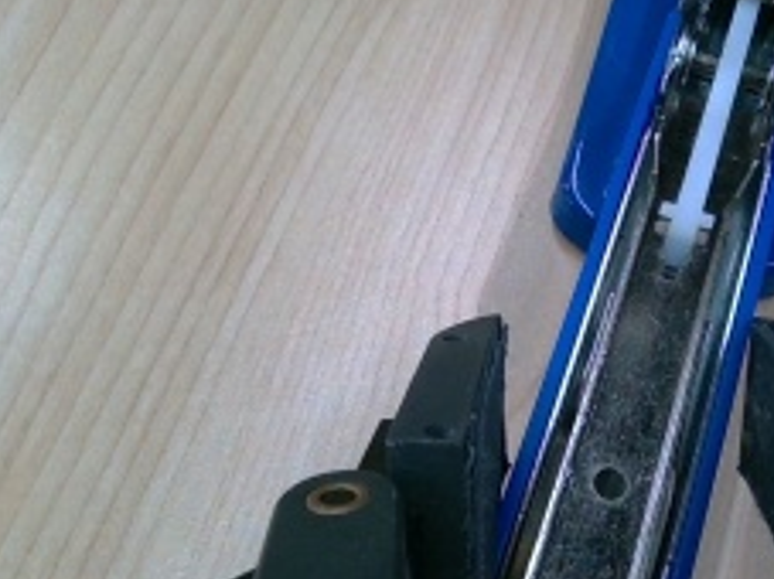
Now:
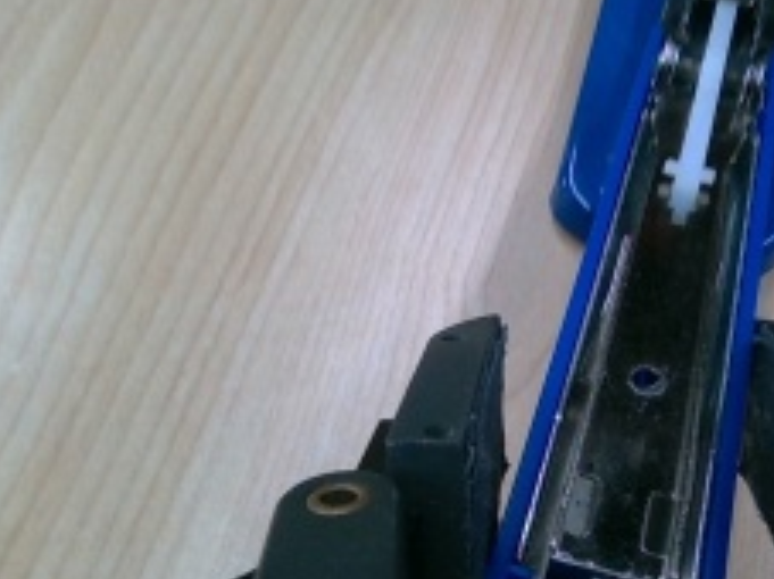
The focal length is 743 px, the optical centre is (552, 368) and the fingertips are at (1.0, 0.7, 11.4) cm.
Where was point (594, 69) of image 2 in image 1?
[602, 67]
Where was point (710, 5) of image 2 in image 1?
out of view
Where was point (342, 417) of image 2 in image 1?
[319, 438]
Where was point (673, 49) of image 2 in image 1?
[690, 41]
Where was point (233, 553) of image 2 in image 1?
out of view
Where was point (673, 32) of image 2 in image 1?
[691, 22]
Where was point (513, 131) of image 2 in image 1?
[515, 126]
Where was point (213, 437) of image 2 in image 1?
[176, 457]
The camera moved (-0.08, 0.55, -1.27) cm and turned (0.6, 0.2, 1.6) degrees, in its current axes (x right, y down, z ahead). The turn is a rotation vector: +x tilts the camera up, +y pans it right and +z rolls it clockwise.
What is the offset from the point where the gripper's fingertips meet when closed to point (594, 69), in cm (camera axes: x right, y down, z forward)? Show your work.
Match in image 1: (602, 67)
Lens distortion: small
With the camera's turn undone = (602, 67) rotated by (-0.6, -0.2, -1.6) degrees = (591, 75)
Disparity in y = 75 − 69 = 6 px, too small to triangulate
Estimated depth ≈ 16.1 cm
Right of the camera = (x − centre x) × depth ÷ focal length = (594 − 552) × 16.1 ÷ 743 = 0.9 cm
Down from the camera = (y − centre y) × depth ÷ focal length = (69 − 368) × 16.1 ÷ 743 = -6.5 cm
From the fingertips = (right, down, depth) − fingertips = (0.9, -6.5, 16.1) − (1.0, 0.7, 11.4) = (-0.1, -7.2, 4.7) cm
Would closing now pinch that exact spot? no
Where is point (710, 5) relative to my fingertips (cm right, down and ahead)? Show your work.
Match in image 1: out of view, so can't triangulate
Estimated depth ≈ 13.9 cm
Right of the camera = (x − centre x) × depth ÷ focal length = (710 − 552) × 13.9 ÷ 743 = 3.0 cm
Down from the camera = (y − centre y) × depth ÷ focal length = (5 − 368) × 13.9 ÷ 743 = -6.8 cm
From the fingertips = (right, down, depth) − fingertips = (3.0, -6.8, 13.9) − (1.0, 0.7, 11.4) = (2.0, -7.5, 2.5) cm
Would closing now pinch that exact spot? no
